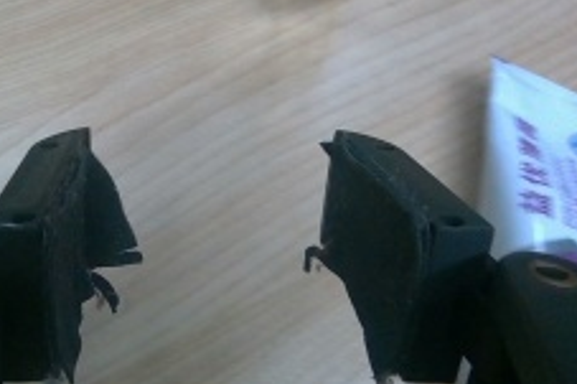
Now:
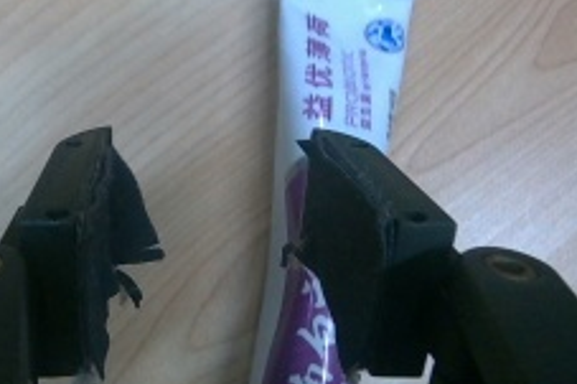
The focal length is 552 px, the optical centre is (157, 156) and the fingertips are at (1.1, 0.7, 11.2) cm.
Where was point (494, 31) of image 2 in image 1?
out of view
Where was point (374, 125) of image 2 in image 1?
out of view
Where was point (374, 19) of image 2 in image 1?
out of view
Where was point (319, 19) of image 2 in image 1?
[526, 122]
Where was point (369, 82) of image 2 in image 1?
out of view
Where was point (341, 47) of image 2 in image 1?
[552, 152]
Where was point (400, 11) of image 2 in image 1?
out of view
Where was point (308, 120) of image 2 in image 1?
[526, 214]
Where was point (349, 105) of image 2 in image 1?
[566, 207]
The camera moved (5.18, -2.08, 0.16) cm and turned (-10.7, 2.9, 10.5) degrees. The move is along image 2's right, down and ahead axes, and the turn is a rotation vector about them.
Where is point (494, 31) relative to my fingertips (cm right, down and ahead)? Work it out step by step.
Same point in image 1: out of view, so can't triangulate
Depth by eye ~ 18.8 cm
Right of the camera = (x - centre x) * depth / focal length = (494 - 157) * 18.8 / 552 = 11.5 cm
Down from the camera = (y - centre y) * depth / focal length = (31 - 156) * 18.8 / 552 = -4.3 cm
From the fingertips = (right, down, depth) - fingertips = (11.5, -4.3, 18.8) - (1.1, 0.7, 11.2) = (10.4, -5.0, 7.6) cm
Would the fingertips close on that exact spot? no
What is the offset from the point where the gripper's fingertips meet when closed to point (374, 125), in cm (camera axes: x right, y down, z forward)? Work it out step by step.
Same point in image 1: out of view, so can't triangulate
Depth by eye ~ 15.6 cm
Right of the camera = (x - centre x) * depth / focal length = (374 - 157) * 15.6 / 552 = 6.1 cm
Down from the camera = (y - centre y) * depth / focal length = (125 - 156) * 15.6 / 552 = -0.9 cm
From the fingertips = (right, down, depth) - fingertips = (6.1, -0.9, 15.6) - (1.1, 0.7, 11.2) = (5.0, -1.6, 4.4) cm
Would the fingertips close on that exact spot? no
